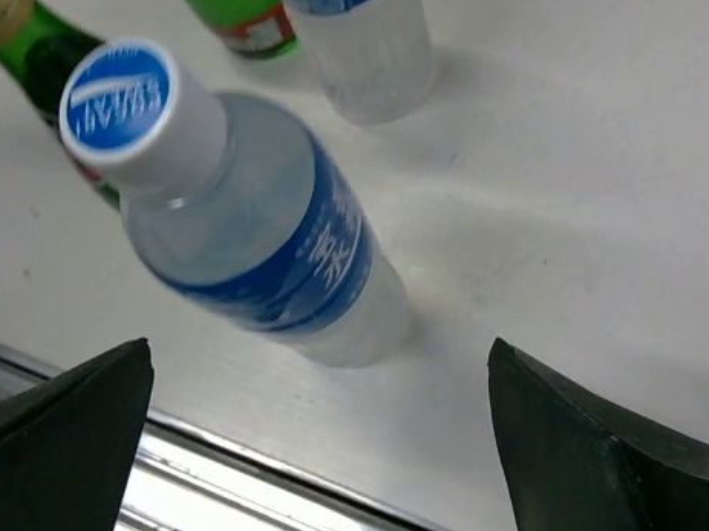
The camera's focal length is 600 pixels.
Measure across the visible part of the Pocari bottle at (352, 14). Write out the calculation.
Physical span ≈ 5.9 cm
Endpoints: (294, 26), (420, 2)
Span in pixels = sqrt((420 - 294)^2 + (26 - 2)^2) = 128 px
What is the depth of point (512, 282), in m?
0.296
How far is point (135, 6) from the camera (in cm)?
40.3
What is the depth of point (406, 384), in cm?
29.5
